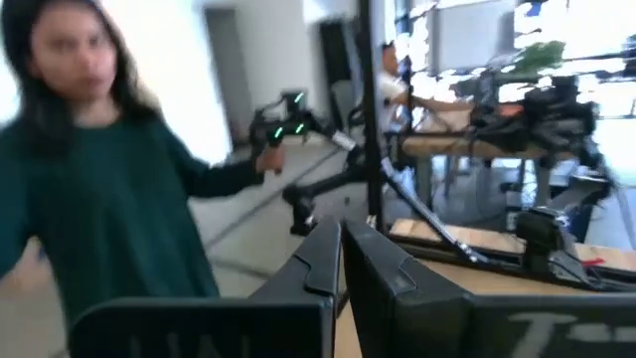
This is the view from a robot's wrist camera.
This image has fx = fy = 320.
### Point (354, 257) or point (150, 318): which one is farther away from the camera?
Point (354, 257)

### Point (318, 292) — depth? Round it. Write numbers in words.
Six centimetres

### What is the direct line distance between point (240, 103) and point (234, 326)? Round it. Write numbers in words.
Four hundred seventy-three centimetres

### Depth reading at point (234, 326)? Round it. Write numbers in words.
Four centimetres

